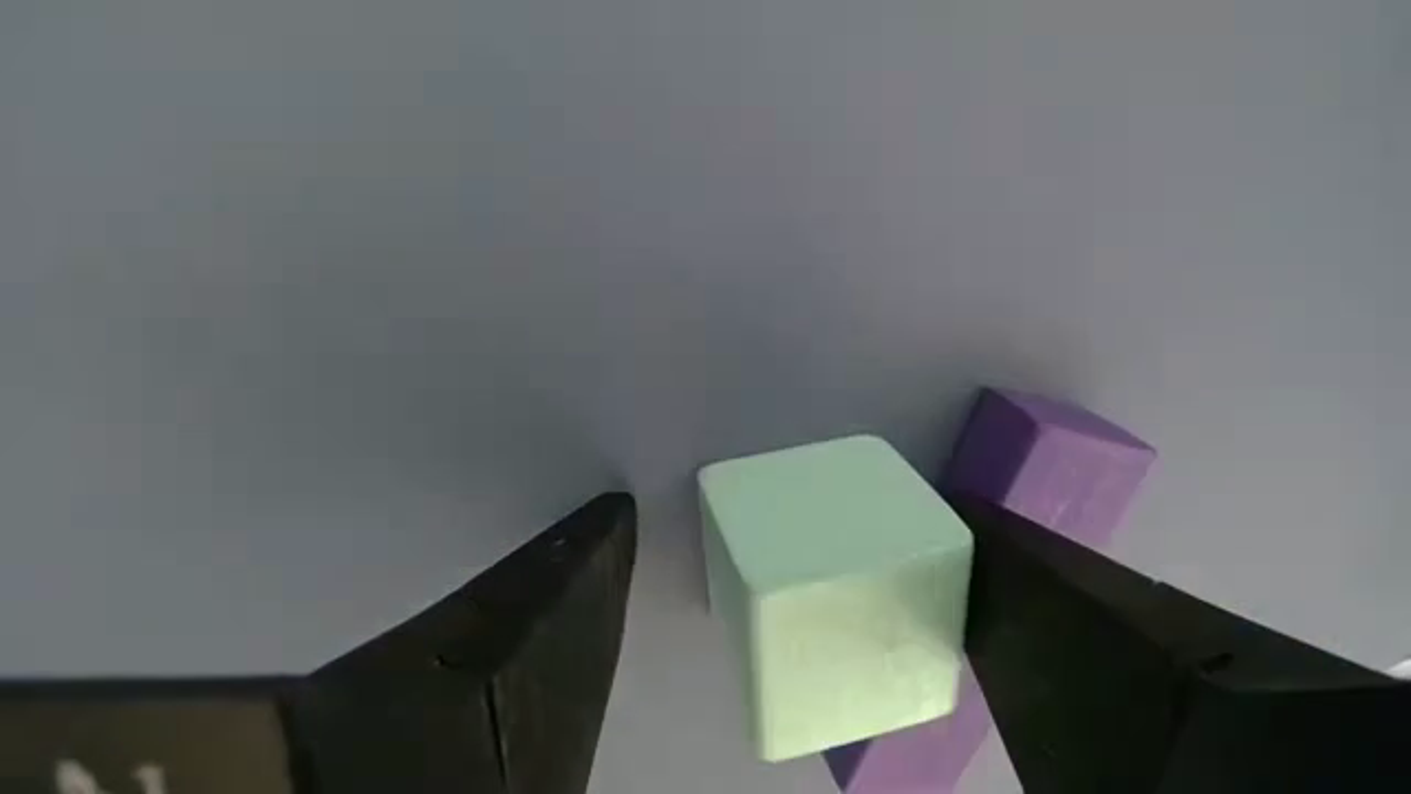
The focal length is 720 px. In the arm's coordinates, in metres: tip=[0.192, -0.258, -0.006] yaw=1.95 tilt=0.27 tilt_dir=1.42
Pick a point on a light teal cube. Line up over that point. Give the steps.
Light teal cube: pixel (838, 585)
Spot straight below the gripper: (777, 528)
Gap right in the image ≈ 0.000 m
Gap up in the image ≈ 0.009 m (as if seen from straight overhead; perspective puts the point's pixel below the landing spot)
Image right, in the arm's axes = (cos(yaw), sin(yaw)) = (cos(1.95), sin(1.95)) = (-0.370, 0.929)
Image up, in the arm's axes = (-sin(yaw), cos(yaw)) = (-0.929, -0.370)
Move = gap right · image right + gap up · image up = 0.000 · (-0.370, 0.929) + 0.009 · (-0.929, -0.370) = (-0.008, -0.003) m
Goal = tip + move = (0.192, -0.258) + (-0.008, -0.003) = (0.184, -0.261) m
Distance to move = √((-0.008)² + (-0.003)²) = 0.009 m
Lined up to begin with (within 0.02 m)? 0.009 < 0.02, so yes
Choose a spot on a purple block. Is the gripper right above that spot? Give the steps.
Purple block: pixel (1050, 462)
Spot straight below the gripper: (777, 528)
Gap right in the image ≈ 0.042 m
Gap up in the image ≈ 0.009 m
Image right, in the arm's axes = (cos(yaw), sin(yaw)) = (cos(1.95), sin(1.95)) = (-0.370, 0.929)
Image up, in the arm's axes = (-sin(yaw), cos(yaw)) = (-0.929, -0.370)
Move = gap right · image right + gap up · image up = 0.042 · (-0.370, 0.929) + 0.009 · (-0.929, -0.370) = (-0.024, 0.036) m
Goal = tip + move = (0.192, -0.258) + (-0.024, 0.036) = (0.168, -0.222) m
Distance to move = √((-0.024)² + 0.036²) = 0.043 m
Lined up (within 0.02 m)? 0.043 ≥ 0.02, so no
